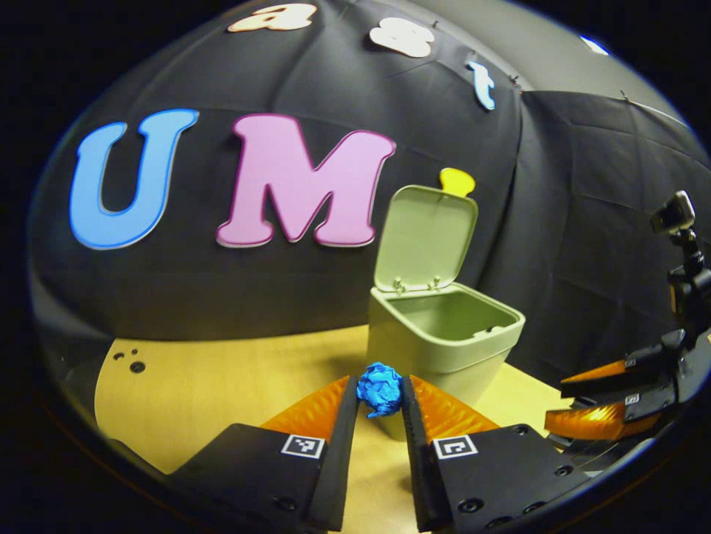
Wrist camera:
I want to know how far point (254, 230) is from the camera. About 430 millimeters
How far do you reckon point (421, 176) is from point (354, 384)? About 606 millimeters
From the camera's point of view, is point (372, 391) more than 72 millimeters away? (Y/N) Y
